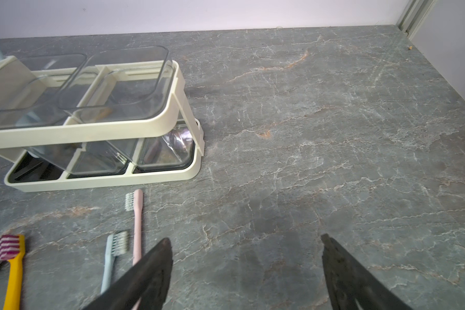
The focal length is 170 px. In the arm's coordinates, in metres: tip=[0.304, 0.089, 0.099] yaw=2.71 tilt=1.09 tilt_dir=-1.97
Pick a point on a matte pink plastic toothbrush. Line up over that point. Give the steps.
Matte pink plastic toothbrush: pixel (133, 197)
Spot straight below the gripper: (252, 265)
Offset right in the image ≈ -0.135 m
Offset up in the image ≈ 0.061 m
Image right, in the arm's axes = (cos(yaw), sin(yaw)) = (cos(2.71), sin(2.71)) = (-0.908, 0.418)
Image up, in the arm's axes = (-sin(yaw), cos(yaw)) = (-0.418, -0.908)
Move = offset right * image right + offset up * image up = -0.135 * (-0.908, 0.418) + 0.061 * (-0.418, -0.908) = (0.097, -0.112) m
New position = tip + move = (0.304, 0.089) + (0.097, -0.112) = (0.401, -0.023) m
Distance to move = sqrt(0.097^2 + (-0.112)^2) = 0.148 m
Lined up to begin with (within 0.02 m)? 0.148 >= 0.02, so no
